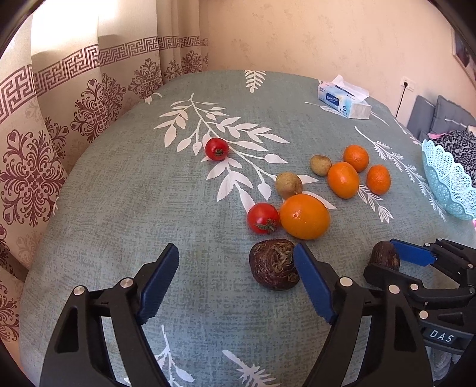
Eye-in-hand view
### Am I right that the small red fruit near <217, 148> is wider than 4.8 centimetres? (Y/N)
N

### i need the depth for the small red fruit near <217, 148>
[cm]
20.7 centimetres

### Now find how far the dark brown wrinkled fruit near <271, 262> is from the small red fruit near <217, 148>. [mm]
143 millimetres

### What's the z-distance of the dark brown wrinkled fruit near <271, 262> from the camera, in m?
0.115 metres

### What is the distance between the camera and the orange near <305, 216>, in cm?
13.5 centimetres

